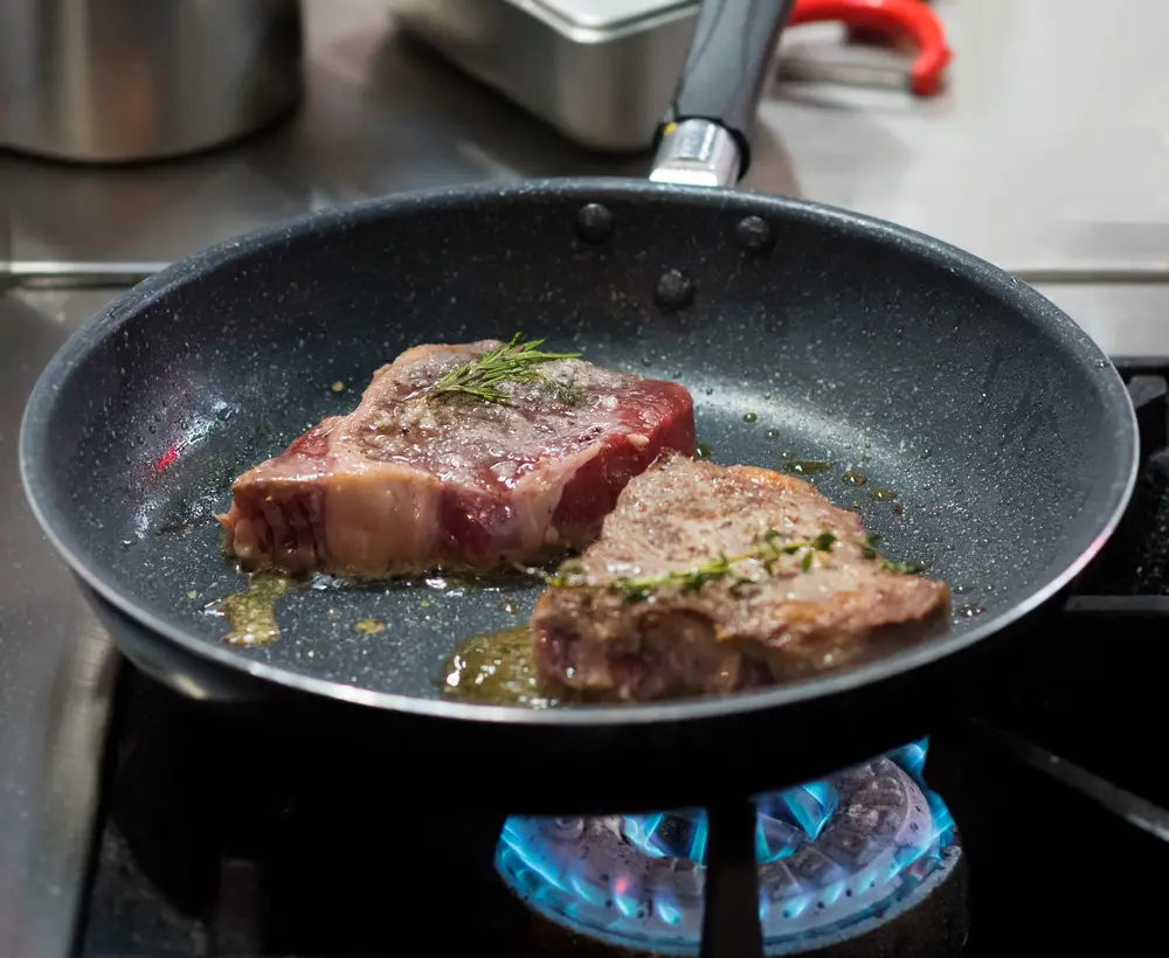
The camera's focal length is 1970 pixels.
Point column 726, row 2 or the seared steak located at column 454, row 470: which one is farther away from the camera?
1) point column 726, row 2 2) the seared steak located at column 454, row 470
1
How far back from the lens is the gas stove burner located at column 797, row 861?
1) 98.2 cm 2) 46.9 cm
2
From the camera, how far is point column 837, row 339?
1) 99.2 cm 2) 21.3 cm 3) 35.5 cm 4) 59.4 cm
4
Does the green herb leaf located at column 498, row 370 lie beyond 100 cm of the camera?
1) No 2) Yes
1
Need depth of the thyme sprig located at column 726, row 568 from the camera.
1) 29.4 cm 2) 46.7 cm
2
Find the distance between the seared steak located at column 454, row 470 and the gas stove burner located at column 797, row 861.
1) 21.0 cm 2) 8.8 cm 3) 13.6 cm 4) 5.7 cm
3
